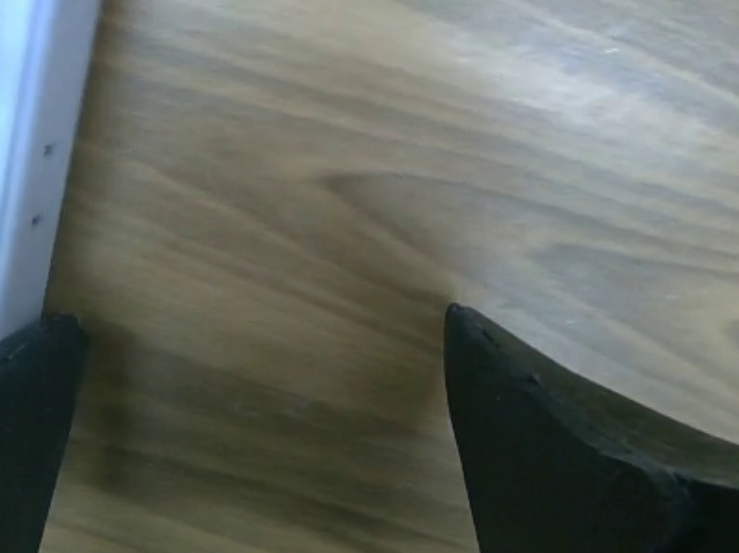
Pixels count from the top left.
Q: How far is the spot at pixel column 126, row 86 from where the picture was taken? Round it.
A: About 5 inches.
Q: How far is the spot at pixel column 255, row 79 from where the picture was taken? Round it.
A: About 6 inches.
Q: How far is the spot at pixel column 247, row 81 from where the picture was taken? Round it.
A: About 6 inches.
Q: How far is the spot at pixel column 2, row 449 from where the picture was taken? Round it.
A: About 4 inches.
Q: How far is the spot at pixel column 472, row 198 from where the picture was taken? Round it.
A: About 6 inches.
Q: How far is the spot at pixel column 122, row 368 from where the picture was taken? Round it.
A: About 6 inches.
